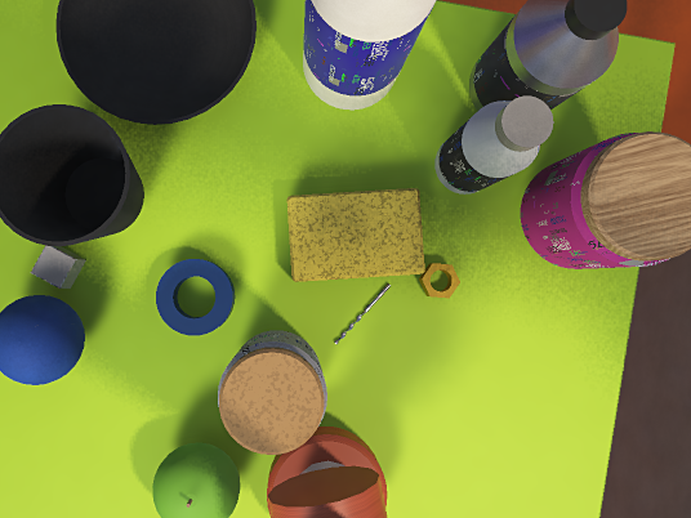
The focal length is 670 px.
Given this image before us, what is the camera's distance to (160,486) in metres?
0.46

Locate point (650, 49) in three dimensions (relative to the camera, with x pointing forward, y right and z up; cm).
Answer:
(54.7, 24.1, 16.6)

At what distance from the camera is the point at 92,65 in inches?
19.56

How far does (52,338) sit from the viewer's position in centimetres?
44.6

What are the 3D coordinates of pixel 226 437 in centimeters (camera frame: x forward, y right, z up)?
(51.1, -9.3, -13.8)

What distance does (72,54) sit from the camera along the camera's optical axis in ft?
1.59

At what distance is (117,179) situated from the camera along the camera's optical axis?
0.51 meters

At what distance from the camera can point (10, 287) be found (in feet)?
1.65

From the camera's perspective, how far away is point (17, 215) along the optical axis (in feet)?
1.38

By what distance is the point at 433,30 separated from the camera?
53.4 centimetres

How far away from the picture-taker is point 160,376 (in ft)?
1.67

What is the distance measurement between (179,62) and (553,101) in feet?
0.91

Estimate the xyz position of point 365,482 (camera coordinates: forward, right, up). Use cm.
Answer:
(38.4, 1.1, -12.8)
